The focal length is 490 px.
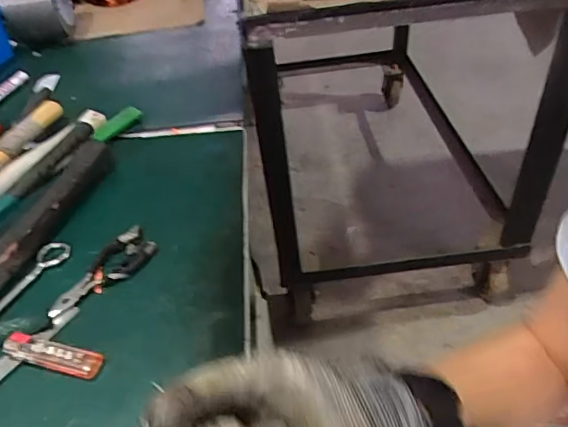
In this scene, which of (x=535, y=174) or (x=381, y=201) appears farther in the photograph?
(x=381, y=201)

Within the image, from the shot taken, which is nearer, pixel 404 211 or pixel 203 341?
pixel 203 341

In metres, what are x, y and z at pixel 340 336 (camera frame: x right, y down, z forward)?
(0.142, 0.308, 1.232)

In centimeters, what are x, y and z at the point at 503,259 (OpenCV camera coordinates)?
(50.9, 10.6, 114.6)

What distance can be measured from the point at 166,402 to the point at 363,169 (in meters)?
1.601

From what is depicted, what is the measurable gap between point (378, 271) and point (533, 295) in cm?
44.1

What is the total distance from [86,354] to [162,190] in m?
0.223

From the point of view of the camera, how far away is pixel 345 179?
170.2 centimetres

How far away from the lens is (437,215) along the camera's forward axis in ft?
5.038

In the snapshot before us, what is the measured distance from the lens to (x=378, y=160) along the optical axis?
1790 millimetres

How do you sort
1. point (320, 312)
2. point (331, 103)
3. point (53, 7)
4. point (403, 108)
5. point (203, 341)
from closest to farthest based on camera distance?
point (203, 341), point (53, 7), point (320, 312), point (403, 108), point (331, 103)

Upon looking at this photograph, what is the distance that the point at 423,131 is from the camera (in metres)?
1.807

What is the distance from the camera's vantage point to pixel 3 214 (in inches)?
21.74

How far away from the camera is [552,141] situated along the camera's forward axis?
35.99 inches

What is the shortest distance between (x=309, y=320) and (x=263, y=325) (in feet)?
1.284

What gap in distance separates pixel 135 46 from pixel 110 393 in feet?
2.189

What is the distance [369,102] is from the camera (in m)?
2.117

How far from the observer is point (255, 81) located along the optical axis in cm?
84.2

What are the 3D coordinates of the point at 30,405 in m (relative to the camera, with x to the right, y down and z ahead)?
(-0.207, 0.156, 0.403)

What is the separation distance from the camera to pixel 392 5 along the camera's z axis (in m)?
0.756

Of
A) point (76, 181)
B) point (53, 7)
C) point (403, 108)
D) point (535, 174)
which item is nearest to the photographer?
point (76, 181)

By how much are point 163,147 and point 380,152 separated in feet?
4.137

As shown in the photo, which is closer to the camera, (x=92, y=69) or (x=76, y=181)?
(x=76, y=181)
